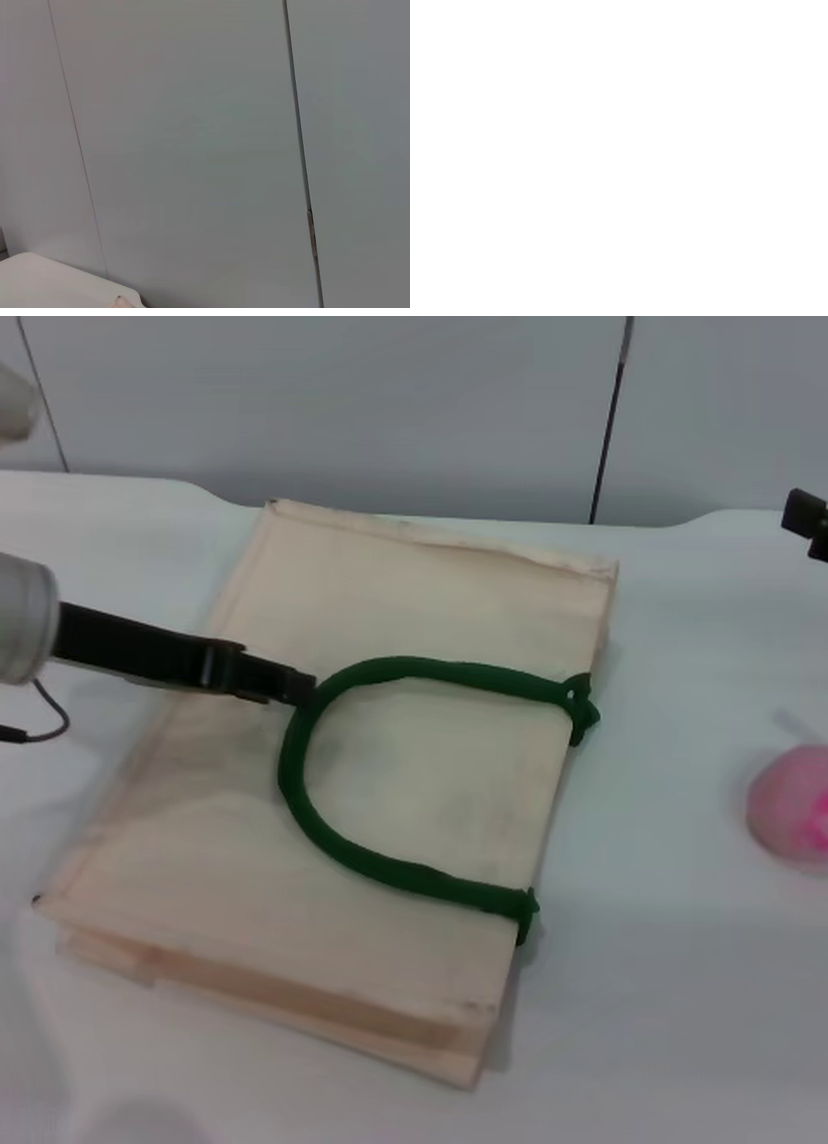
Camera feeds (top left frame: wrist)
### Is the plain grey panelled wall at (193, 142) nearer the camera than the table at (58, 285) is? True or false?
true

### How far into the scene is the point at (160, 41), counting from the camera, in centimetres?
about 48.2 cm

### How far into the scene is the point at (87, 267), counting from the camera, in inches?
about 28.7 in

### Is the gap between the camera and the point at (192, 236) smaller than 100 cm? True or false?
true

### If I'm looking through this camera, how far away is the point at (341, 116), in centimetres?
about 35.6 cm

